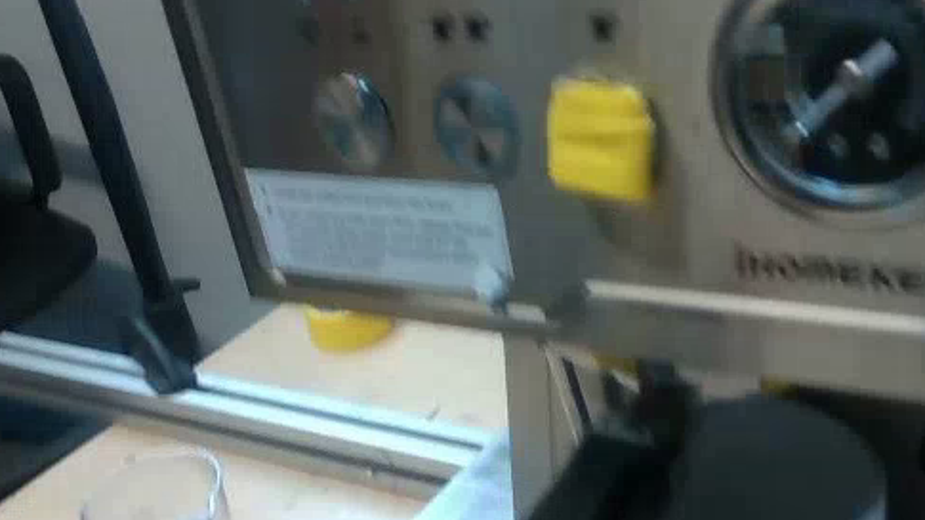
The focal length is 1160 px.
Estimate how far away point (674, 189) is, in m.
0.22
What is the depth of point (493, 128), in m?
0.23
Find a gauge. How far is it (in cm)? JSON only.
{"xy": [855, 60], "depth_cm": 19.4}
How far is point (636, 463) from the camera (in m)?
0.26
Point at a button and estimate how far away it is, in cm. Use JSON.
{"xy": [601, 122], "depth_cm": 21.4}
